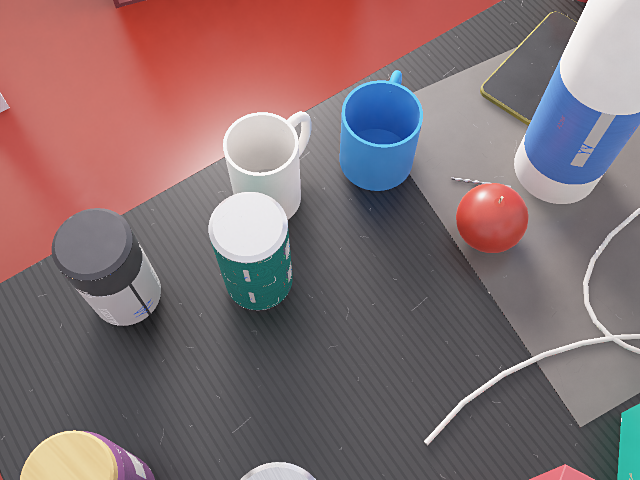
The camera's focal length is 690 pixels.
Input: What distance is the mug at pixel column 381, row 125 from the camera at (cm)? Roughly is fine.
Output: 74
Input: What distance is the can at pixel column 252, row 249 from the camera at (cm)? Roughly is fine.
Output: 56
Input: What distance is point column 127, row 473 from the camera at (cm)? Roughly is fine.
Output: 50
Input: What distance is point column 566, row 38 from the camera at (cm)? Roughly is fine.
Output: 80
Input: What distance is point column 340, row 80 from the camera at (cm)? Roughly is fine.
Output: 177
